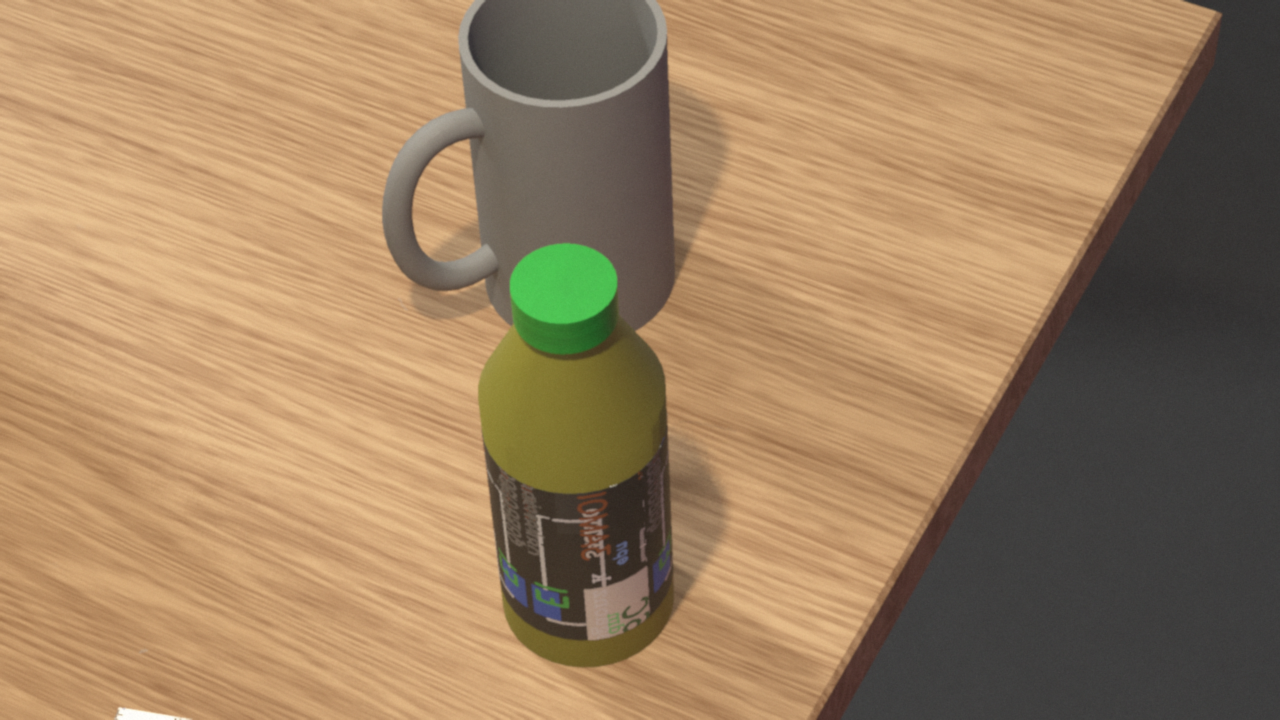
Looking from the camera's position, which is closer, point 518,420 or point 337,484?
point 518,420

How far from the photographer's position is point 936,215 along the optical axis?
993 millimetres

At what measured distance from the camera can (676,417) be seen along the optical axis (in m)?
0.936

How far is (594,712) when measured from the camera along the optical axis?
33.90 inches

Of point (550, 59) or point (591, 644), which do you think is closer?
point (591, 644)

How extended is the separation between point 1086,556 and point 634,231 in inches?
44.11

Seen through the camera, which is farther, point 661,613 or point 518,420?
point 661,613

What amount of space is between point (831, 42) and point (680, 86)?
61mm

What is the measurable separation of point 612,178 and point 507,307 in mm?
80

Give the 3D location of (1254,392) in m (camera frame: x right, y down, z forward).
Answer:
(0.457, 0.024, 2.076)

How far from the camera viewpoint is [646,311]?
0.959 metres

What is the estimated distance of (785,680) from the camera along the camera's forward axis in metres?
0.866

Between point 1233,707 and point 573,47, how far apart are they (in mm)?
1103

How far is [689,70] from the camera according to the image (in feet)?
3.428

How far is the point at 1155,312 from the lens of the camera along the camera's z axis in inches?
83.87

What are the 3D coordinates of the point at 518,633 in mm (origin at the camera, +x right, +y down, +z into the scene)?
(-38, 86, 876)

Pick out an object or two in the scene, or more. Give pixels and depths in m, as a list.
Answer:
- bottle (577,465): 0.795 m

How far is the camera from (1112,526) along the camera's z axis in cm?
200.0
